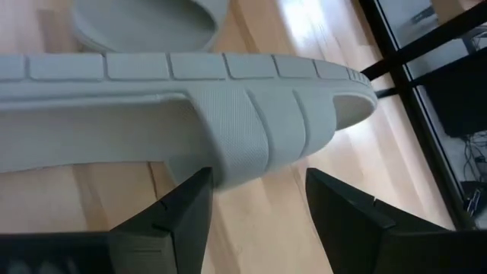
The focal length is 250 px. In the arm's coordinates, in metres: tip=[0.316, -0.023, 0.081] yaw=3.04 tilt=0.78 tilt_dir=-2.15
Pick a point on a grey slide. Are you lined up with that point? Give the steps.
Grey slide: at (119, 26)
Going straight down, the gripper lands at: (202, 194)
Gap right in the picture ≈ -0.077 m
Gap up in the picture ≈ 0.116 m
Picture right, in the arm's axes = (cos(yaw), sin(yaw)) = (cos(3.04), sin(3.04)) = (-0.995, 0.101)
Picture up, in the arm's axes = (-sin(yaw), cos(yaw)) = (-0.101, -0.995)
Move = gap right × picture right + gap up × picture up = -0.077 × (-0.995, 0.101) + 0.116 × (-0.101, -0.995) = (0.065, -0.123) m
Target = tip + move = (0.316, -0.023) + (0.065, -0.123) = (0.381, -0.146) m
Length of the move = √(0.065² + (-0.123)²) = 0.139 m
Lined up (within 0.02 m)? 0.139 ≥ 0.02, so no
